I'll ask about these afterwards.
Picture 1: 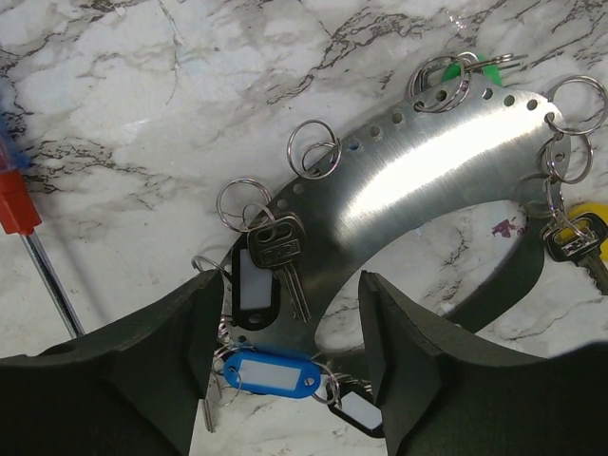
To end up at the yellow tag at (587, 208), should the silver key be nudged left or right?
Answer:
Right
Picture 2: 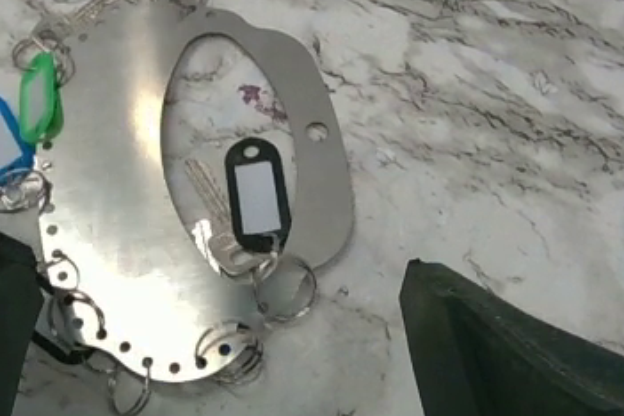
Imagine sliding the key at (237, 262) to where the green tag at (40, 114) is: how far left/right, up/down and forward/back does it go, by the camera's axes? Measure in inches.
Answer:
3.2 inches left, 2.3 inches up, 1.2 inches forward
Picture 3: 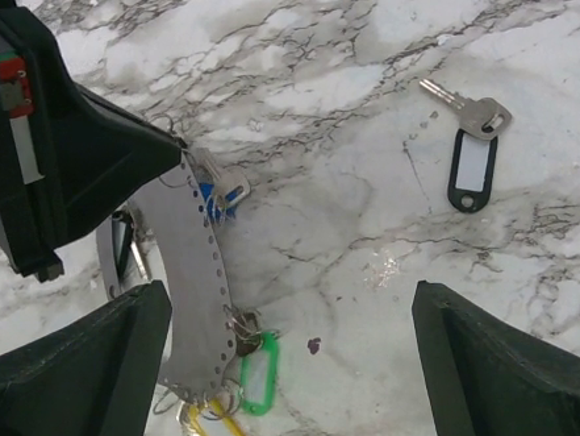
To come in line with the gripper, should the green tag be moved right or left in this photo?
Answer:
Right
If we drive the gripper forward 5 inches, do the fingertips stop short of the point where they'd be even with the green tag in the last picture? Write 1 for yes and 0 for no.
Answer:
0
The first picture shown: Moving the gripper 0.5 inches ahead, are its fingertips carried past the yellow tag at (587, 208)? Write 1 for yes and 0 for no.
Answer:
0
